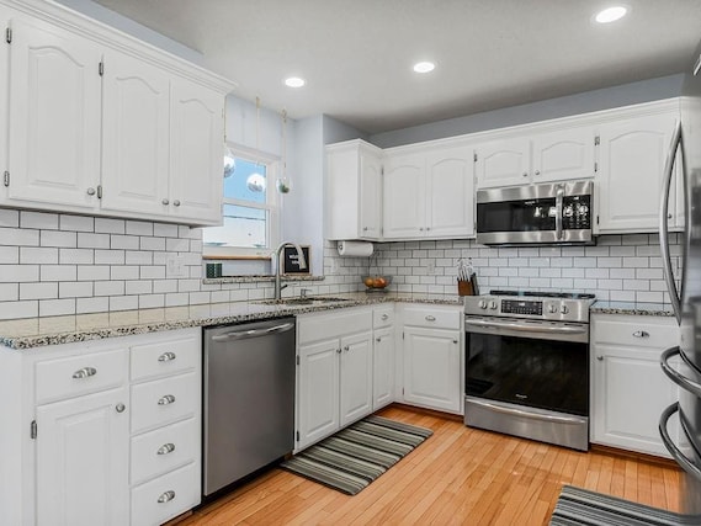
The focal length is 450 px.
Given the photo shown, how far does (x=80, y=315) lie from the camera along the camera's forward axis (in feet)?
7.36

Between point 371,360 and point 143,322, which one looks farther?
point 371,360

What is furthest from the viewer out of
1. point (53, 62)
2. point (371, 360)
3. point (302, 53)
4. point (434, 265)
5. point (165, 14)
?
point (434, 265)

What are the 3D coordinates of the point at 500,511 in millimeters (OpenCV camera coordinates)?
(742, 1232, 2269)

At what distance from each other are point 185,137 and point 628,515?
3.00 meters

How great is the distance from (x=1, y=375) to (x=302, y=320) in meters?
1.51

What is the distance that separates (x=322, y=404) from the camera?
9.70 feet

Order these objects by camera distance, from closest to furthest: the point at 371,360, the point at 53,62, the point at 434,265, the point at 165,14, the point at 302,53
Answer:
the point at 53,62 → the point at 165,14 → the point at 302,53 → the point at 371,360 → the point at 434,265

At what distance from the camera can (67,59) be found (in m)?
1.98

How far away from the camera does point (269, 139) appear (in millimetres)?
3869

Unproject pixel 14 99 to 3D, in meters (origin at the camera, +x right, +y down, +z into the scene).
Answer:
(-1.39, -0.68, 1.82)

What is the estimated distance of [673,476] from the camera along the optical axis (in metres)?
2.72

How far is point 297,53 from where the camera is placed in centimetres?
289

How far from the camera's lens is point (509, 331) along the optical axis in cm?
324

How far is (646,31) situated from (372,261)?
2.83m

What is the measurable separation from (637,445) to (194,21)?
12.0 ft

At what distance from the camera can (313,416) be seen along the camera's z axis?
2.88 metres

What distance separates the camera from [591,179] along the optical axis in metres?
3.27

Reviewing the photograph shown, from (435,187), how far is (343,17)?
179 centimetres

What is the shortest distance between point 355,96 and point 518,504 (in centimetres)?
300

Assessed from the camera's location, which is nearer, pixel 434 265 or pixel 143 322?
pixel 143 322

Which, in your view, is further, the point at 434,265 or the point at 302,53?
the point at 434,265

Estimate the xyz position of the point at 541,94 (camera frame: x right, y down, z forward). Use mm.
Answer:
(1510, -1337, 3643)
